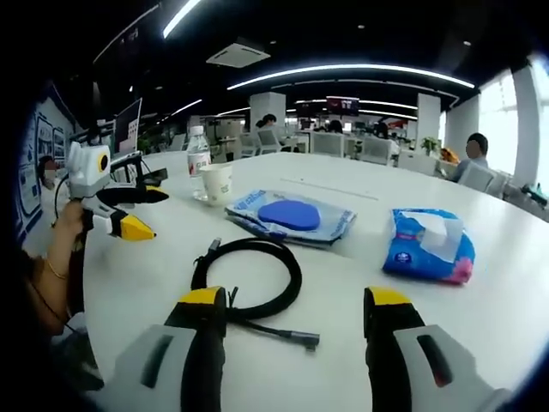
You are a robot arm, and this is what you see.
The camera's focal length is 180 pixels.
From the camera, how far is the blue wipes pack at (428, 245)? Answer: 16.4 centimeters
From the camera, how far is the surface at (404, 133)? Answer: 453.9 centimeters
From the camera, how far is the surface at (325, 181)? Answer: 55.5 centimeters
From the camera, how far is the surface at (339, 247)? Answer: 24.8 centimeters
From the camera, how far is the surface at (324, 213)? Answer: 30.7 centimeters
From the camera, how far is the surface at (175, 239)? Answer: 25.4 centimeters
